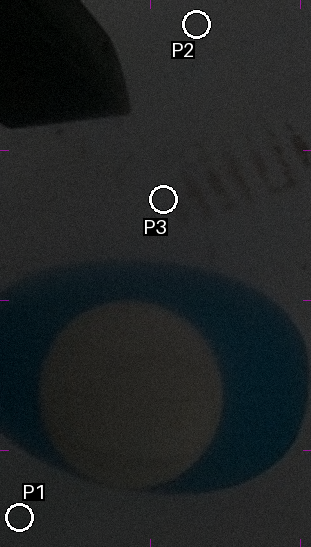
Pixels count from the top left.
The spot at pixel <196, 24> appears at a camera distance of 29.9 centimeters.
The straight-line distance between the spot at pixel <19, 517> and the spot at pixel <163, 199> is 18.8 centimeters.
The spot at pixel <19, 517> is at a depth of 29.2 centimeters.
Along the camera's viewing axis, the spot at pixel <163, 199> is 29.4 centimeters out.
